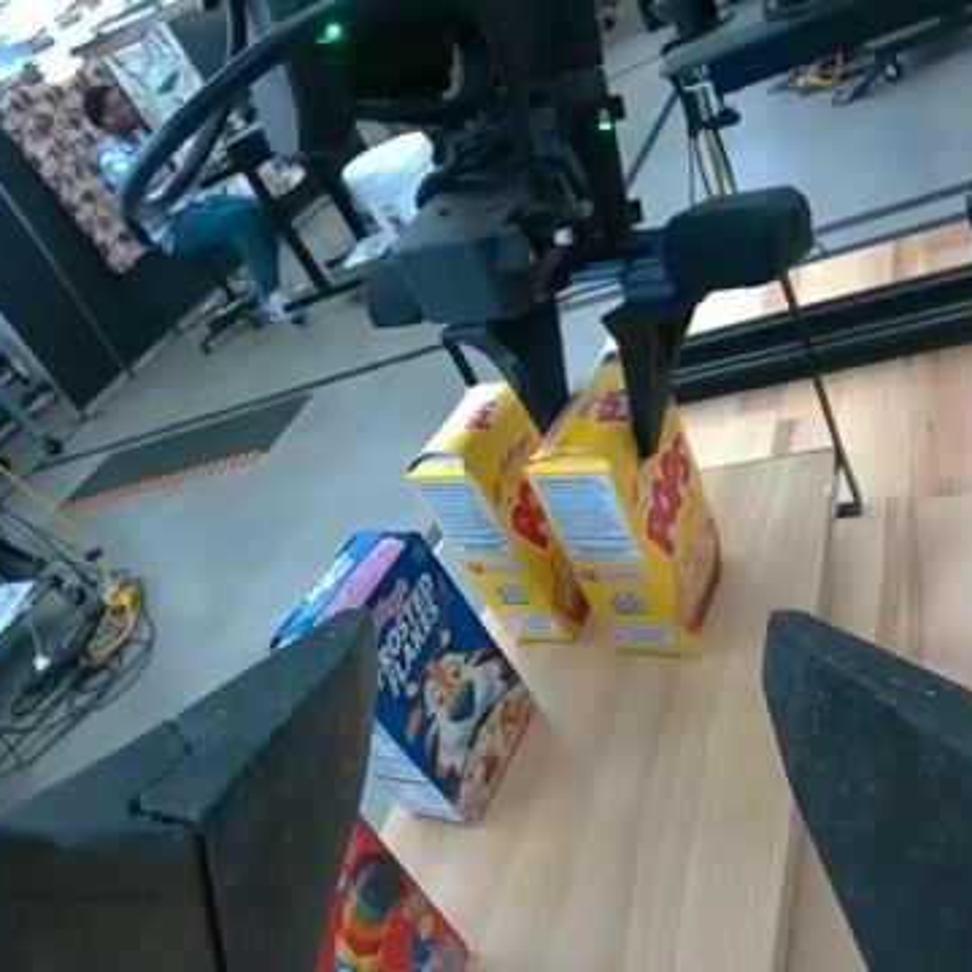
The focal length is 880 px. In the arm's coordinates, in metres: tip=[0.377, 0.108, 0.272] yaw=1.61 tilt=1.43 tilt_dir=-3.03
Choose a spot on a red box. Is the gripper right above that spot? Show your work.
Red box: pixel (373, 903)
Spot straight below the gripper: below the image
Error right in the image: about -0.137 m
Error up in the image: about 0.109 m
Image right, in the arm's axes = (cos(yaw), sin(yaw)) = (cos(1.61), sin(1.61)) = (-0.039, 0.999)
Image up, in the arm's axes = (-sin(yaw), cos(yaw)) = (-0.999, -0.039)
Move = error right * image right + error up * image up = -0.137 * (-0.039, 0.999) + 0.109 * (-0.999, -0.039) = (-0.104, -0.141) m
New position = tip + move = (0.377, 0.108) + (-0.104, -0.141) = (0.273, -0.033) m
Length of the move = sqrt((-0.104)^2 + (-0.141)^2) = 0.175 m
Lined up (within 0.02 m)? 0.175 >= 0.02, so no
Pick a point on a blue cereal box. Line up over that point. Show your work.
Blue cereal box: pixel (452, 692)
Spot straight below the gripper: below the image
Error right in the image: about -0.115 m
Error up in the image: about 0.212 m
Image right, in the arm's axes = (cos(yaw), sin(yaw)) = (cos(1.61), sin(1.61)) = (-0.039, 0.999)
Image up, in the arm's axes = (-sin(yaw), cos(yaw)) = (-0.999, -0.039)
Move = error right * image right + error up * image up = -0.115 * (-0.039, 0.999) + 0.212 * (-0.999, -0.039) = (-0.207, -0.123) m
New position = tip + move = (0.377, 0.108) + (-0.207, -0.123) = (0.170, -0.015) m
Length of the move = sqrt((-0.207)^2 + (-0.123)^2) = 0.241 m
Lined up before moving (within 0.02 m)? 0.241 >= 0.02, so no
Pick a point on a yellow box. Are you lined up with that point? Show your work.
Yellow box: pixel (471, 468)
Spot straight below the gripper: below the image
Error right in the image: about -0.072 m
Error up in the image: about 0.277 m
Image right, in the arm's axes = (cos(yaw), sin(yaw)) = (cos(1.61), sin(1.61)) = (-0.039, 0.999)
Image up, in the arm's axes = (-sin(yaw), cos(yaw)) = (-0.999, -0.039)
Move = error right * image right + error up * image up = -0.072 * (-0.039, 0.999) + 0.277 * (-0.999, -0.039) = (-0.274, -0.083) m
New position = tip + move = (0.377, 0.108) + (-0.274, -0.083) = (0.103, 0.025) m
Length of the move = sqrt((-0.274)^2 + (-0.083)^2) = 0.286 m
Lined up (within 0.02 m)? 0.286 >= 0.02, so no
